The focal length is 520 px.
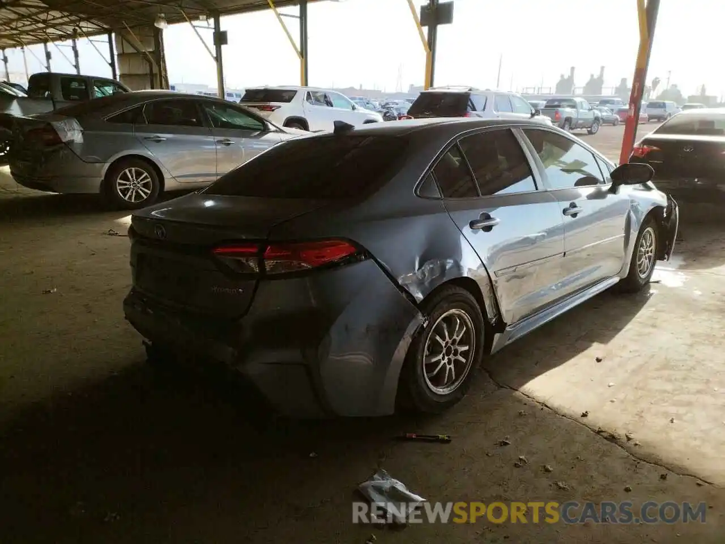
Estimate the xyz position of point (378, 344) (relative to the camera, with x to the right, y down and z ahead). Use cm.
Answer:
(7, 30, 216)

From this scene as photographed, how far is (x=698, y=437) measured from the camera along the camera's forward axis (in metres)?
2.47

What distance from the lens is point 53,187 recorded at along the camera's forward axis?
257 inches

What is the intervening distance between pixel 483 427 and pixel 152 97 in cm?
643

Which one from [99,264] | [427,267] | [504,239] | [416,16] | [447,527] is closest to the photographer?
[447,527]

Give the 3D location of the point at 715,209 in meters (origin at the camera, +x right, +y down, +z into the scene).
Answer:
(5.38, -0.94, 7.98)

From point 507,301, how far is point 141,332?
74.3 inches

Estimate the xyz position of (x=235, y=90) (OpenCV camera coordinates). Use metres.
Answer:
(-10.05, -14.36, 41.56)

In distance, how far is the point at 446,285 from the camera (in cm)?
245

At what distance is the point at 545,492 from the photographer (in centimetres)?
212

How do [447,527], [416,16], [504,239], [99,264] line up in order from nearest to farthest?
1. [447,527]
2. [504,239]
3. [99,264]
4. [416,16]

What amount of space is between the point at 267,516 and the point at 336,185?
4.66 ft

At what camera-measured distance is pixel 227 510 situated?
6.61 feet

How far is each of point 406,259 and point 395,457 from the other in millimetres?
883

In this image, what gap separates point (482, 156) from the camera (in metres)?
2.86

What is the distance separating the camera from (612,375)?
3053 millimetres

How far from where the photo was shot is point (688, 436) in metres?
2.47

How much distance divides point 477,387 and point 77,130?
596 centimetres

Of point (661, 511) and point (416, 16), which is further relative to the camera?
point (416, 16)

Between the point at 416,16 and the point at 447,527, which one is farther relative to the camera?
the point at 416,16

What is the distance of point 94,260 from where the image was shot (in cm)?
514

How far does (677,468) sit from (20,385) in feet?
10.9

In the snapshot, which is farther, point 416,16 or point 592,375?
point 416,16
